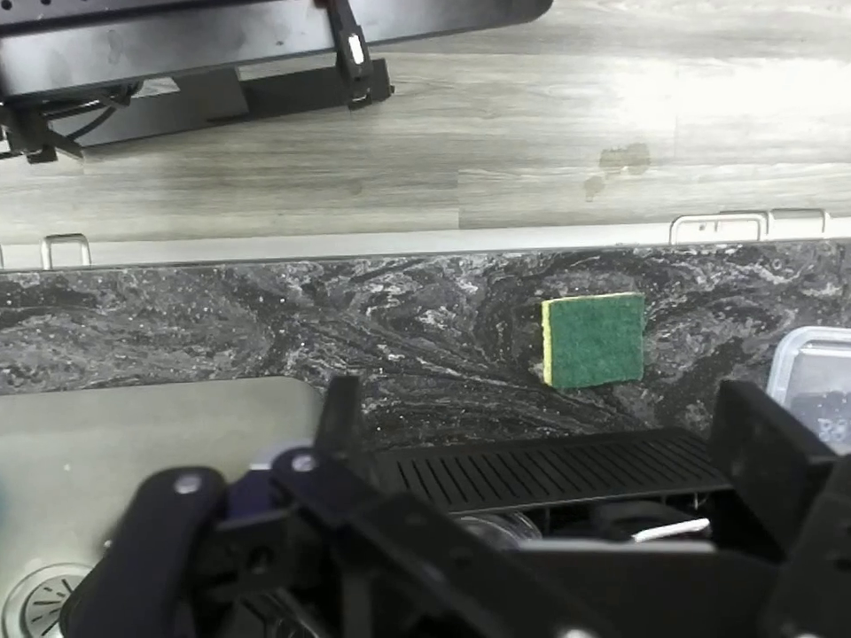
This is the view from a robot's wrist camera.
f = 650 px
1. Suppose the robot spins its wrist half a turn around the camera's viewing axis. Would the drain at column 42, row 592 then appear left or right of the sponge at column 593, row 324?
Right
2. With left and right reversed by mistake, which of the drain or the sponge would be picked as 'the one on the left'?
The sponge
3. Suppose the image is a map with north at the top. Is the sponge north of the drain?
Yes
